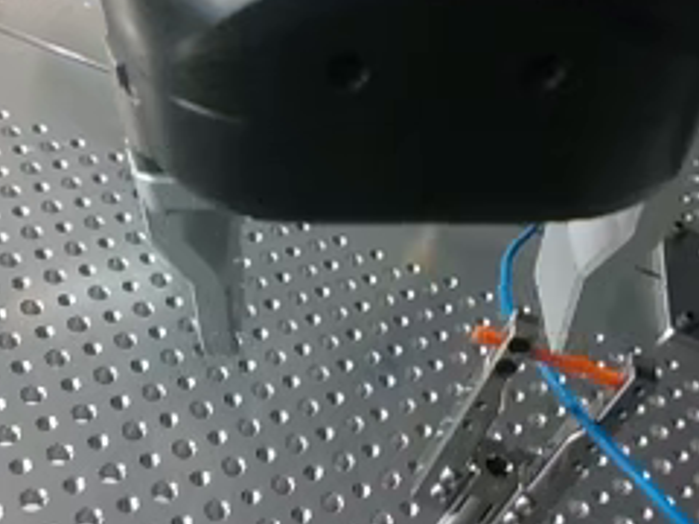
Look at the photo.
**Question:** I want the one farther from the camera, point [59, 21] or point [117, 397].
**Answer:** Point [59, 21]

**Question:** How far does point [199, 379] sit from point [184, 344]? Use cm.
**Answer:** 1.9 cm

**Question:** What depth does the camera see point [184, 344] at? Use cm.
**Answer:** 36.9 cm

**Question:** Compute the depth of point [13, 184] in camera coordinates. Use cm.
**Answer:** 40.8 cm

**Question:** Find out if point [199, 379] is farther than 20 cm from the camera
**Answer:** Yes

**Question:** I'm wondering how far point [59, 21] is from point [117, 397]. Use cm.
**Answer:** 27.0 cm

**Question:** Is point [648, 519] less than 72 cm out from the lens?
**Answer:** Yes

